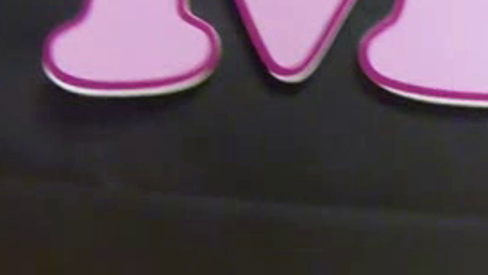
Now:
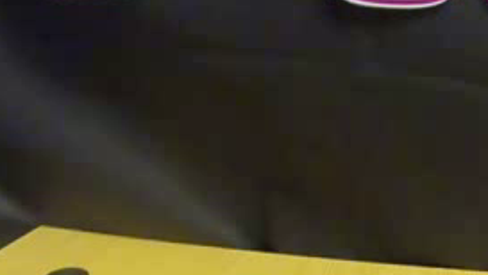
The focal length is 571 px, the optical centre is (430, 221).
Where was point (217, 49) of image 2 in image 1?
out of view
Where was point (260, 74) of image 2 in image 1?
out of view
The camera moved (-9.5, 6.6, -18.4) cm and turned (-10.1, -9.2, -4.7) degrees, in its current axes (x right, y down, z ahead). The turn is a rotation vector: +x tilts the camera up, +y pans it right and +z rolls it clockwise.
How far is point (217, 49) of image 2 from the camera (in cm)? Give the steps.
In image 1: out of view, so can't triangulate
Estimated depth ≈ 54.5 cm
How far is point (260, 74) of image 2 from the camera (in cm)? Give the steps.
In image 1: out of view, so can't triangulate
Estimated depth ≈ 56.2 cm
